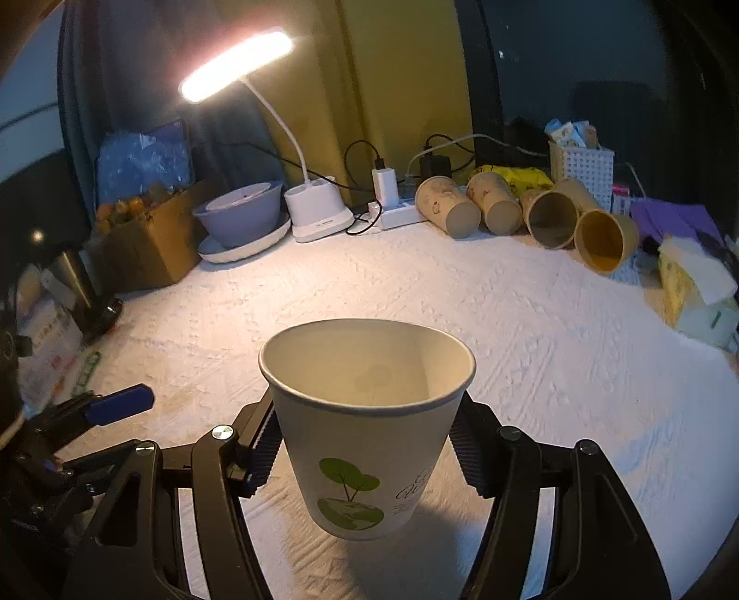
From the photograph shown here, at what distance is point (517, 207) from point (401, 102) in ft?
0.800

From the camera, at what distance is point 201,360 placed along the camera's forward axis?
0.244m

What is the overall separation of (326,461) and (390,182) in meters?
0.402

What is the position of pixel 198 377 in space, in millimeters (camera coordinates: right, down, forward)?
(-155, 70, 226)

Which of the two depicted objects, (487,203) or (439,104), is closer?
(487,203)

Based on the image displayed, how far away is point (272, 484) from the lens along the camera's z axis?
0.142 metres

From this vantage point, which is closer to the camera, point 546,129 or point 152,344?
point 152,344

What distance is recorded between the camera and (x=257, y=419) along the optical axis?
8.4cm

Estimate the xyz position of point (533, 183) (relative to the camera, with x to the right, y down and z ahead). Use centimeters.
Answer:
(26.0, -18.3, 35.8)

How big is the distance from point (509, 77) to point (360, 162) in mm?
336

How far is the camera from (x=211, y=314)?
1.009ft

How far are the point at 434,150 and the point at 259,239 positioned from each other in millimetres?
306

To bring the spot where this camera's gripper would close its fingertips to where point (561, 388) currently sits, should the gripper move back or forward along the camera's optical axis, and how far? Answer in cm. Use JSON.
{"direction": "forward", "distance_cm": 2.5}

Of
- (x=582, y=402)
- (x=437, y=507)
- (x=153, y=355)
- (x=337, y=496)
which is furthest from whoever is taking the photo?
(x=153, y=355)

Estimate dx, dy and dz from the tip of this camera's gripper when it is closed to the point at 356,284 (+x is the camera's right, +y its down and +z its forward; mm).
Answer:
(-11, -56, 177)

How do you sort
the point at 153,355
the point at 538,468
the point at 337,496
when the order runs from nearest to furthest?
the point at 538,468 → the point at 337,496 → the point at 153,355

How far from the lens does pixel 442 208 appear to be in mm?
339

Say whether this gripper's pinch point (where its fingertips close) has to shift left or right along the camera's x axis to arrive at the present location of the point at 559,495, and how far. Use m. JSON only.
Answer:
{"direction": "right", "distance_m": 0.057}

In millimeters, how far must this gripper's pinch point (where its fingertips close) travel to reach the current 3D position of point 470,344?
112

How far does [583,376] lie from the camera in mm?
154

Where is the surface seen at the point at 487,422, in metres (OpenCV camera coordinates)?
(0.041, 0.040, 0.083)

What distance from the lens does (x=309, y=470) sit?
81mm

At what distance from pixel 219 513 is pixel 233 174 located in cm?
59.8

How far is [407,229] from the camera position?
40.1 centimetres

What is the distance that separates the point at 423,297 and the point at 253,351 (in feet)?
0.548

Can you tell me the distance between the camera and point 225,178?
513 millimetres

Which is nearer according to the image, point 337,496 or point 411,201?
point 337,496
